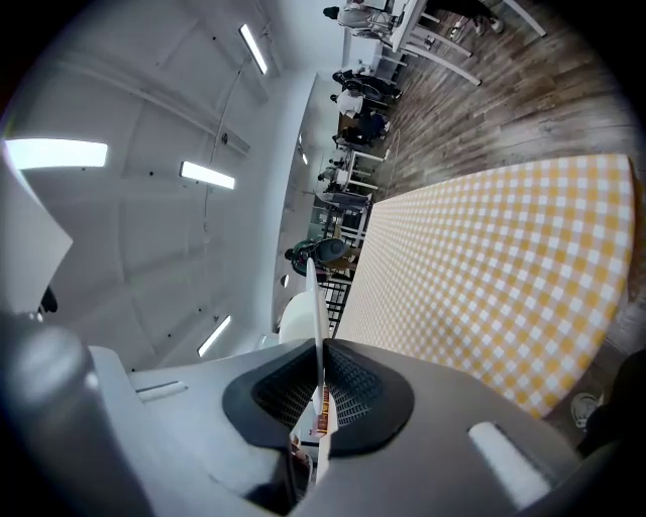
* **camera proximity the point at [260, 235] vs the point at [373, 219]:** point at [373, 219]
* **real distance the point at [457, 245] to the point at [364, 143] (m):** 5.35
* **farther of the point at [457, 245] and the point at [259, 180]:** point at [259, 180]
